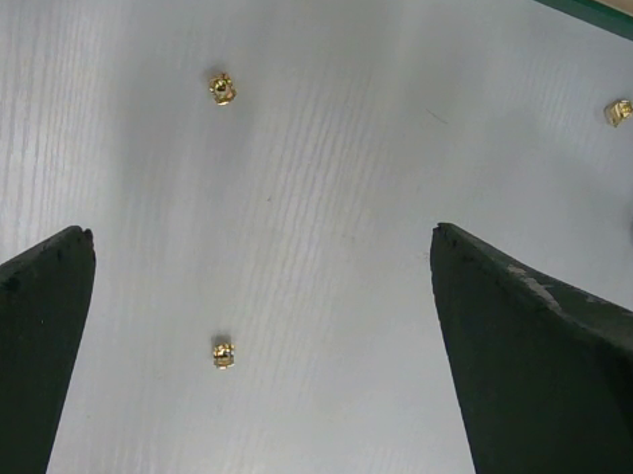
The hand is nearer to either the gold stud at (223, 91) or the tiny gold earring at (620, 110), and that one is the gold stud.
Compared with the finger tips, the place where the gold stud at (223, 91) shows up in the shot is higher.
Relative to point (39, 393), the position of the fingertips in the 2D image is higher.
